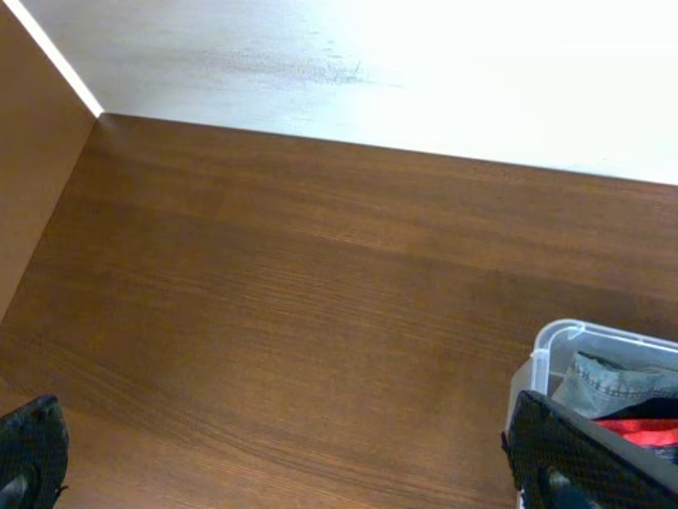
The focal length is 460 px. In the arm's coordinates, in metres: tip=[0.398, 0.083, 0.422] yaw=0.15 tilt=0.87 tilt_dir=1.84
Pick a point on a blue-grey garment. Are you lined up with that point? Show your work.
Blue-grey garment: pixel (603, 388)
Where the gripper would land if lowered vertically: (348, 448)
Offset right in the image ≈ 0.219 m
Offset up in the image ≈ 0.047 m
Image right, in the arm's axes = (cos(yaw), sin(yaw)) = (cos(0.15), sin(0.15)) = (0.989, 0.149)
Image up, in the arm's axes = (-sin(yaw), cos(yaw)) = (-0.149, 0.989)
Move = offset right * image right + offset up * image up = 0.219 * (0.989, 0.149) + 0.047 * (-0.149, 0.989) = (0.210, 0.079) m
New position = tip + move = (0.398, 0.083) + (0.210, 0.079) = (0.608, 0.162) m
Distance to move = sqrt(0.210^2 + 0.079^2) = 0.224 m
Lined up (within 0.02 m)? 0.224 >= 0.02, so no
